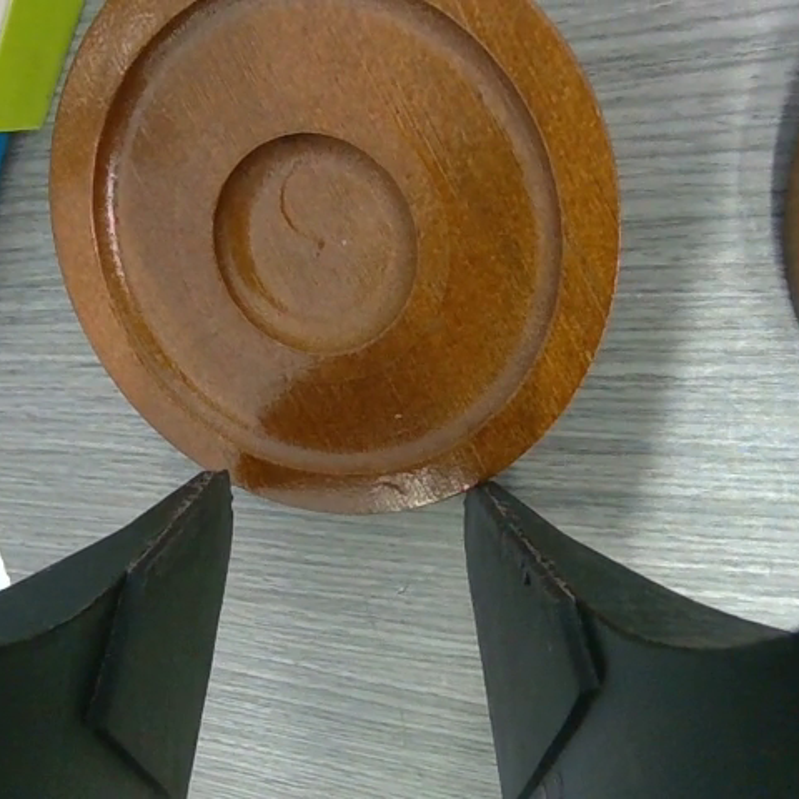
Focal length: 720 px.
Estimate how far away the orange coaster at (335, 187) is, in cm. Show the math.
Real size ≈ 10.2 cm
Edge pixels: (60, 256), (616, 256)
Size in the image = 616 - 60 = 556 px
Distance from the camera = focal length × real size / size in the image = 720 × 10.2 / 556 = 13.2 cm
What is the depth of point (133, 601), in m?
0.09
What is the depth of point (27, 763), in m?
0.06
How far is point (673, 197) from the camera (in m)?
0.12
